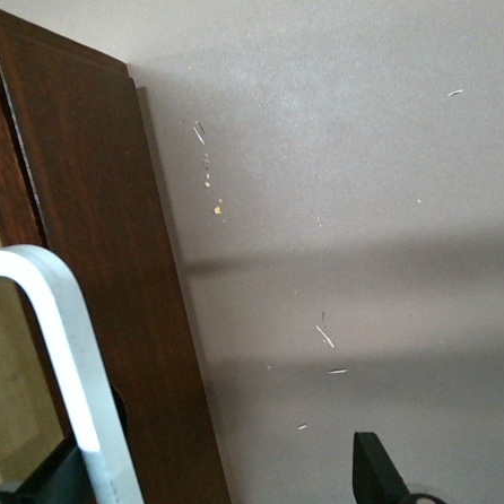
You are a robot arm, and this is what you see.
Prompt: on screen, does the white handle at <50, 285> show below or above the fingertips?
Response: Above.

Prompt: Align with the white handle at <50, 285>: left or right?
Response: Left.

